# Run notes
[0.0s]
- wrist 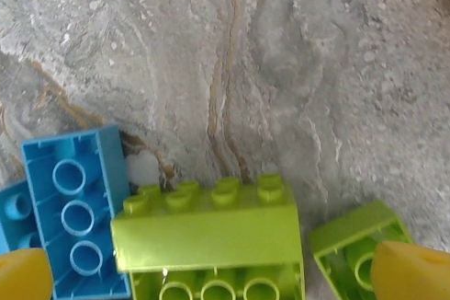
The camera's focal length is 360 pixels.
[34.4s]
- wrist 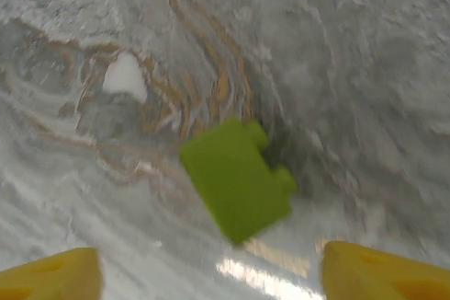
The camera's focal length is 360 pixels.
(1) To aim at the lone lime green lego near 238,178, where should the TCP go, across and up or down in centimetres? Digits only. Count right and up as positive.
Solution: 0.8, 1.3
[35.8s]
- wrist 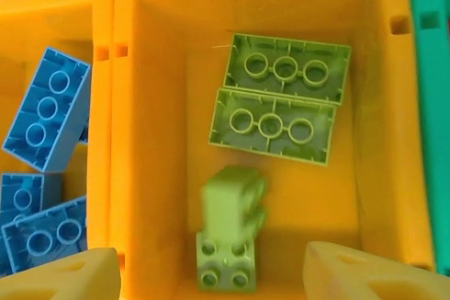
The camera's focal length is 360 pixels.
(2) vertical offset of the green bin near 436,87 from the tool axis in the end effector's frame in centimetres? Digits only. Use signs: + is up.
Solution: 3.0
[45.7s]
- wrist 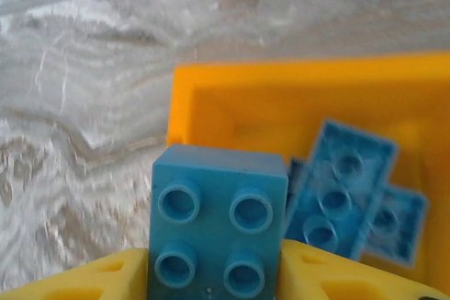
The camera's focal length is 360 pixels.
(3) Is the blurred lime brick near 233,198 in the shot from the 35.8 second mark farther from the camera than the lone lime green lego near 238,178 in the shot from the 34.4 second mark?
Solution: yep
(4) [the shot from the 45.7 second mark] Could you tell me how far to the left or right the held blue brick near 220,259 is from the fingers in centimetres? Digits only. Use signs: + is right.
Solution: 0.2
